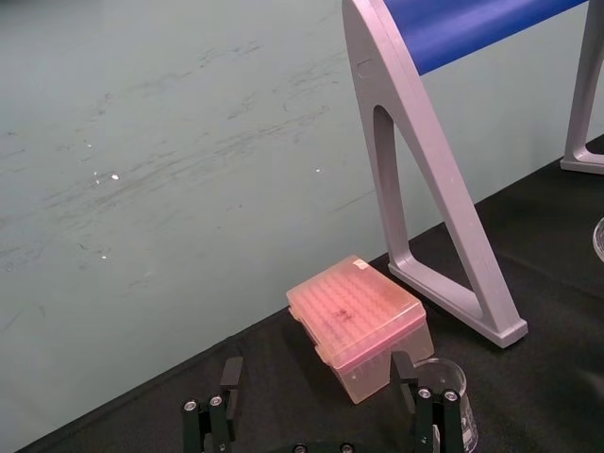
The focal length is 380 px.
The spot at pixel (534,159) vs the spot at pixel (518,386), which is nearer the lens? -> The spot at pixel (518,386).
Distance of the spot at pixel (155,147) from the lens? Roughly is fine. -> 62 cm.
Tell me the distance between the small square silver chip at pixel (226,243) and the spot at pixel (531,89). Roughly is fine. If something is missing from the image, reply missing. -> missing
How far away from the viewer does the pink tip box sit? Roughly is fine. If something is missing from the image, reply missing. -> 28 cm.
